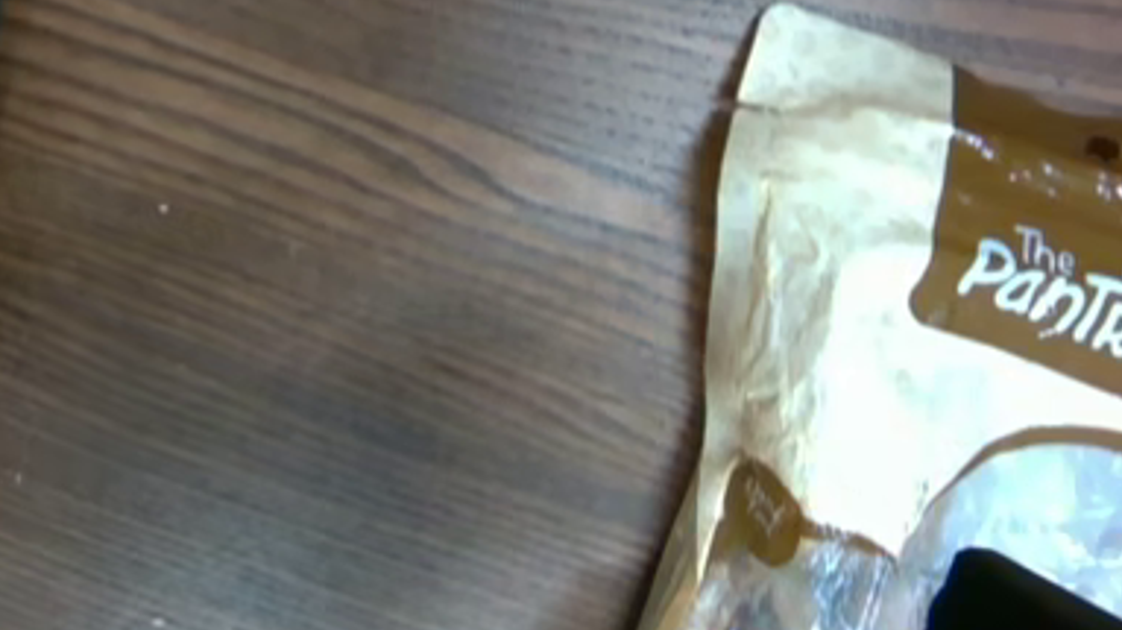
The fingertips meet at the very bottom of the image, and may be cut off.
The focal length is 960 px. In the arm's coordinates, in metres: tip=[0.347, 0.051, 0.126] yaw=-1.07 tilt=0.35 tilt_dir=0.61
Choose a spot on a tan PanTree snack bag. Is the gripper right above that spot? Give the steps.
Tan PanTree snack bag: pixel (1035, 350)
Where the gripper would land: (441, 349)
Offset right in the picture ≈ 0.123 m
Offset up in the picture ≈ 0.007 m
Picture right, in the arm's axes = (cos(yaw), sin(yaw)) = (cos(-1.07), sin(-1.07)) = (0.480, -0.877)
Picture up, in the arm's axes = (-sin(yaw), cos(yaw)) = (0.877, 0.480)
Move = offset right × picture right + offset up × picture up = 0.123 × (0.480, -0.877) + 0.007 × (0.877, 0.480) = (0.065, -0.105) m
Goal = tip + move = (0.347, 0.051) + (0.065, -0.105) = (0.412, -0.054) m
Distance to move = √(0.065² + (-0.105)²) = 0.123 m
Lined up (within 0.02 m)? 0.123 ≥ 0.02, so no
